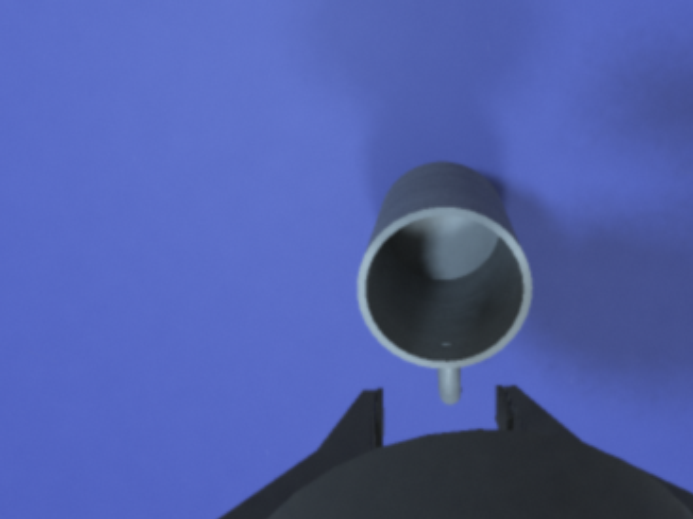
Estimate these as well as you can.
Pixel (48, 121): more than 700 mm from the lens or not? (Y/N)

N.

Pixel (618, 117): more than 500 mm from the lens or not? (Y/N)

N.

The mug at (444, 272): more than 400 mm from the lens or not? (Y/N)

N.

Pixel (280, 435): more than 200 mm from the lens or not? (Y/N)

Y.

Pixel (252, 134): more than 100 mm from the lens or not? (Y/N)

Y.

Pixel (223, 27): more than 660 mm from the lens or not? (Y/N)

N.

